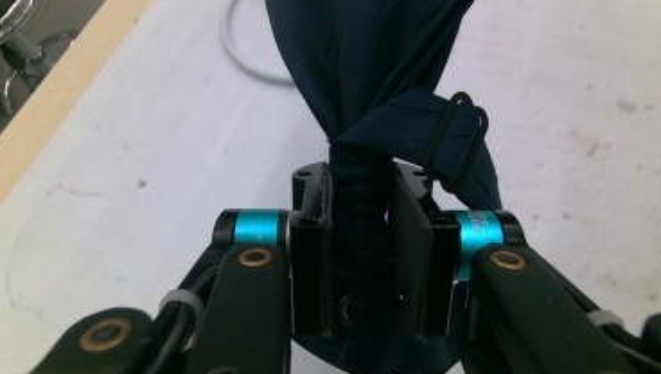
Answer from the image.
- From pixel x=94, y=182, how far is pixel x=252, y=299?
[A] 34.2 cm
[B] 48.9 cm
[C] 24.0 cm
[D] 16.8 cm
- [C] 24.0 cm
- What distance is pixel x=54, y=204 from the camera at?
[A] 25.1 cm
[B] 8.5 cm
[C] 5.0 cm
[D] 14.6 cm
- [A] 25.1 cm
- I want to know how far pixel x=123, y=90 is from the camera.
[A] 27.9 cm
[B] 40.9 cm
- [A] 27.9 cm
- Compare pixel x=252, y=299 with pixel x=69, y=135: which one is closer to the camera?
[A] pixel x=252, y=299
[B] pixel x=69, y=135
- [A] pixel x=252, y=299
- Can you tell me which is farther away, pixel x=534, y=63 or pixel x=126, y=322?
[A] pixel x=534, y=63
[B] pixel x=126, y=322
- [A] pixel x=534, y=63
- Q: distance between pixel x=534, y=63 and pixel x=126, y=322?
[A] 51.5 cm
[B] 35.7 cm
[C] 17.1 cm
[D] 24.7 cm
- [D] 24.7 cm
